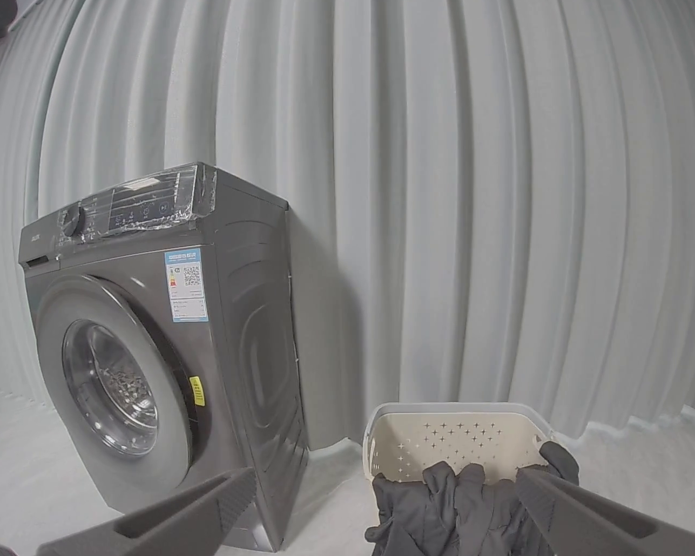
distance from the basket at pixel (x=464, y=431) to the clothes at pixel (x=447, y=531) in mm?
approximately 294 mm
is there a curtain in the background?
yes, there is
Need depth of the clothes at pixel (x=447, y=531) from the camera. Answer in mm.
approximately 302 mm
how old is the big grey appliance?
can't tell from the photo
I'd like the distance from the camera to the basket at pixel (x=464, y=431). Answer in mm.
approximately 565 mm
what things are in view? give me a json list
["washing machine", "laundry basket", "dark clothes", "white curtain", "gripper fingers"]
